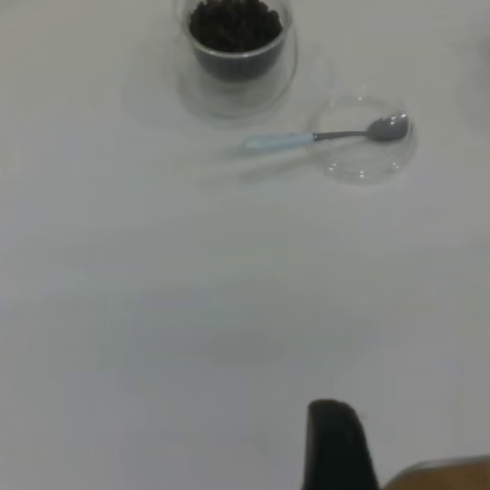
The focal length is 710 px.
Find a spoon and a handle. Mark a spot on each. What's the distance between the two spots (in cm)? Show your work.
Spoon: at (390, 128), depth ~ 58.7 cm
Handle: at (272, 142), depth ~ 59.1 cm
Gap across the image ~ 9.7 cm
Depth gap = 59.1 - 58.7 = 0.4 cm
Straight-line distance = sqrt(gap across the image**2 + depth gap**2) = sqrt(9.7**2 + 0.4**2) = 9.7 cm
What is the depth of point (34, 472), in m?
0.483
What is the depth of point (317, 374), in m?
0.502
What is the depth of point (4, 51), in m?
0.660
